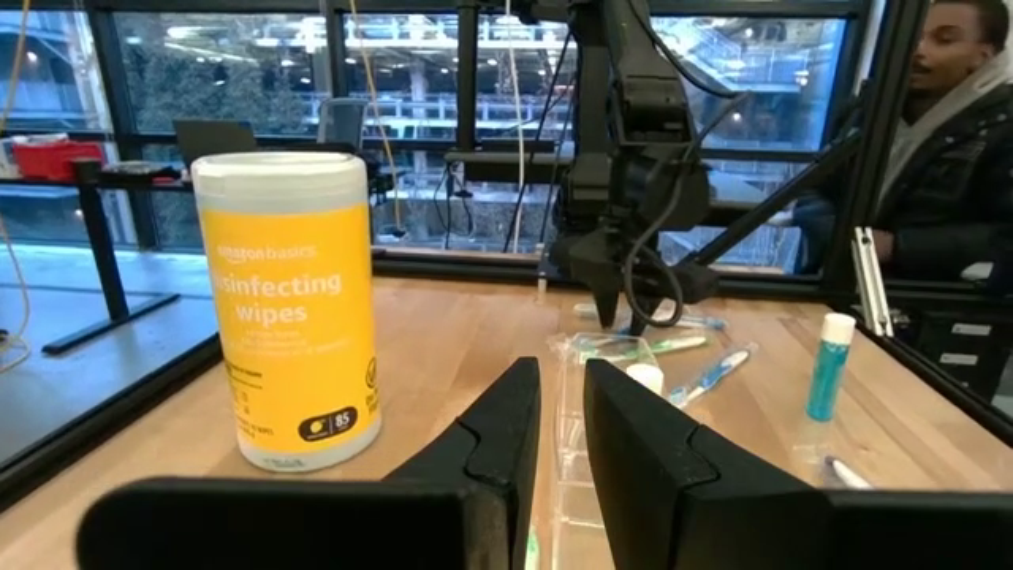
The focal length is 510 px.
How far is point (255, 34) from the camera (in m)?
3.340
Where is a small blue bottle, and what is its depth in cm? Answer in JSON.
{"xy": [839, 323], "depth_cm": 42.4}
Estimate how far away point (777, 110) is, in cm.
326.1
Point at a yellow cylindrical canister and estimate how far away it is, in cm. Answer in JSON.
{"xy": [282, 206], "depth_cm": 30.1}
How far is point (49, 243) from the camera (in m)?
3.769
